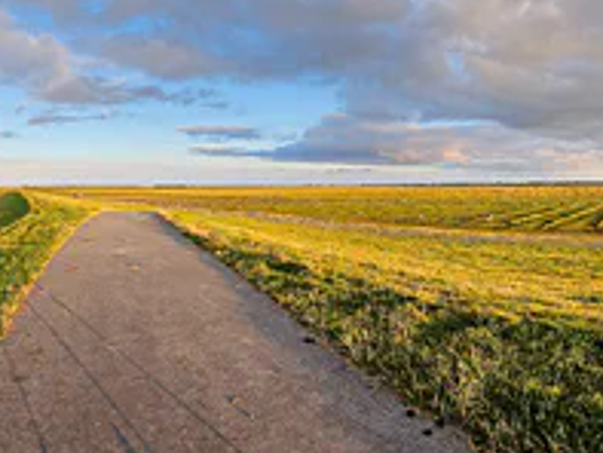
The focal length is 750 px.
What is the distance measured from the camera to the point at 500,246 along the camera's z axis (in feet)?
124

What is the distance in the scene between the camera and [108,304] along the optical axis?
11443 millimetres

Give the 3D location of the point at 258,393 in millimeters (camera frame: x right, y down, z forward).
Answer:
(-486, 1556, 7015)

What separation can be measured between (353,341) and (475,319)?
199cm

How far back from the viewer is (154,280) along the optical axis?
45.8ft

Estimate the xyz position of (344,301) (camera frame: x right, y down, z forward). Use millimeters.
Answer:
(473, 1072, 10864)

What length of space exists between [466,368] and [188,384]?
2.68 m

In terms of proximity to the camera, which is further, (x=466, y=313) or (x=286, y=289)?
(x=286, y=289)

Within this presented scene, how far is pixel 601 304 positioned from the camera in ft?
41.9

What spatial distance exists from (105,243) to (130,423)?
638 inches

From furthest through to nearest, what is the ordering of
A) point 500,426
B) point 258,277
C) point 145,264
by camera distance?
1. point 145,264
2. point 258,277
3. point 500,426

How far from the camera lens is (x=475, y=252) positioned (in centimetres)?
3217

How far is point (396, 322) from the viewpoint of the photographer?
30.6 feet

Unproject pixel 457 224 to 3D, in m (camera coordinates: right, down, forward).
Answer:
(13.51, -0.14, 71.56)

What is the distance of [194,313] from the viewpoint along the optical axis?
10.7 m

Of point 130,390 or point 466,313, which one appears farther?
point 466,313

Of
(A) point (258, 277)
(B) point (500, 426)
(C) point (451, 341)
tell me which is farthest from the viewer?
(A) point (258, 277)

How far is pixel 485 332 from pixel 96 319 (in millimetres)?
5156

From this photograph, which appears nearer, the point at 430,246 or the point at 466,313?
the point at 466,313

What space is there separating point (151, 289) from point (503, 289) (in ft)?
21.4

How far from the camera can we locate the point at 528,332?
9.14 meters

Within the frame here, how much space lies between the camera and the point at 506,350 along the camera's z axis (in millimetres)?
8173

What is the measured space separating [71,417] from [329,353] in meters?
3.08
